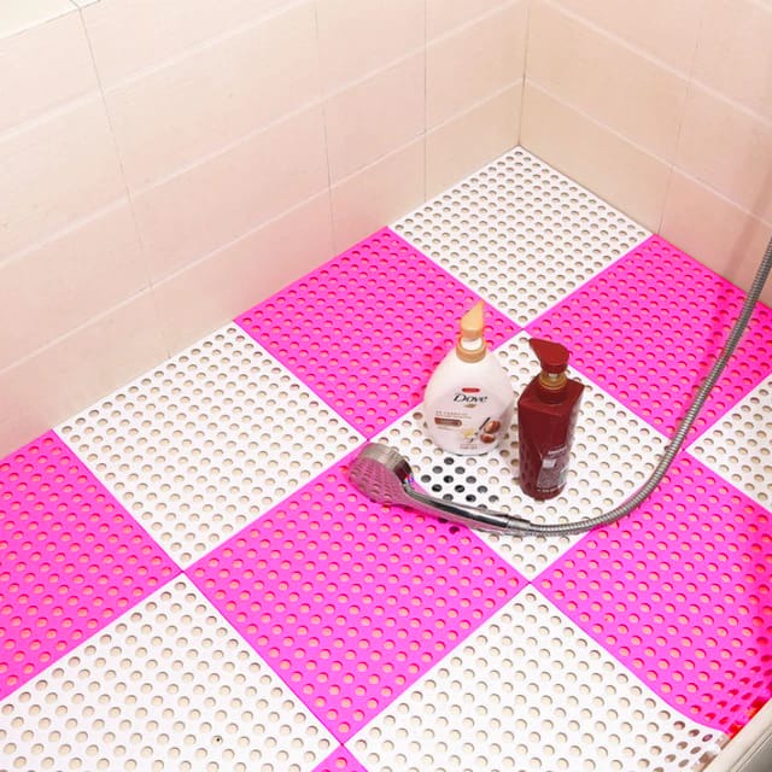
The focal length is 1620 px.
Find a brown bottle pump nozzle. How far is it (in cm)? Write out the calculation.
Location: (551, 363)
Endpoints: (542, 338), (557, 390)
Span in pixels = √((557 − 542)² + (390 − 338)²) = 54 px
True span ≈ 5.8 cm
Depth = focal length × true span ÷ span in pixels = 1620 × 5.8 ÷ 54 = 174.0 cm
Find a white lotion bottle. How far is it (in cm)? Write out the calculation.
Location: (469, 393)
Endpoints: (465, 455), (478, 303)
Span in pixels = √((478 − 465)² + (455 − 303)²) = 153 px
True span ≈ 17.6 cm
Depth = focal length × true span ÷ span in pixels = 1620 × 17.6 ÷ 153 = 186.4 cm
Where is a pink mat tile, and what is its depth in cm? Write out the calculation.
Location: (352, 595)
Endpoints: (193, 580), (507, 600)
Span in pixels = √((507 − 193)² + (600 − 580)²) = 315 px
True span ≈ 35.6 cm
Depth = focal length × true span ÷ span in pixels = 1620 × 35.6 ÷ 315 = 183.1 cm
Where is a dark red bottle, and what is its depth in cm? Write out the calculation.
Location: (547, 422)
Endpoints: (541, 499), (554, 343)
Span in pixels = √((554 − 541)² + (499 − 343)²) = 157 px
True span ≈ 17.4 cm
Depth = focal length × true span ÷ span in pixels = 1620 × 17.4 ÷ 157 = 179.5 cm
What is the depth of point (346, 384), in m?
2.03
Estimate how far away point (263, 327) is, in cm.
209.4
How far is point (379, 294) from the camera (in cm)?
213.0
